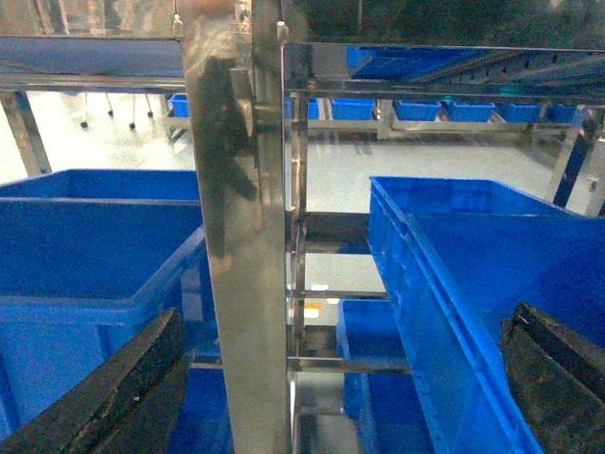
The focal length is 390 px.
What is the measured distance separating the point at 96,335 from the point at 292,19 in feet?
0.974

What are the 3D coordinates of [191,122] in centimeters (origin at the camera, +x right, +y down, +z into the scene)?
(-4.4, -4.2, 15.7)

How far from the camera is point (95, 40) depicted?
6.06 inches

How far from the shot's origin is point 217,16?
0.141m

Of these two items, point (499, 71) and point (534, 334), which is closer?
point (534, 334)

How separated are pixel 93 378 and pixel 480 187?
3.410 feet

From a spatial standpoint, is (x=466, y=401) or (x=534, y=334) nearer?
(x=534, y=334)

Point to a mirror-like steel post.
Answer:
(237,236)

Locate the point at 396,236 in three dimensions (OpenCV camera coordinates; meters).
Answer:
(0.163, 0.016, 0.672)

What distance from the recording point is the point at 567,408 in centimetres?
7.4

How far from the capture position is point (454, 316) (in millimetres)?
360

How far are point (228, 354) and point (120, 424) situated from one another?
143mm

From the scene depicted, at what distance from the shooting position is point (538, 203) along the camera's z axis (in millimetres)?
782

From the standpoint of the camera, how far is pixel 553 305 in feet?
2.019

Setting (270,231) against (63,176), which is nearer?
(270,231)

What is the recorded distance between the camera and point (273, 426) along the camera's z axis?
0.805ft

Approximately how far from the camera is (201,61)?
0.147 metres
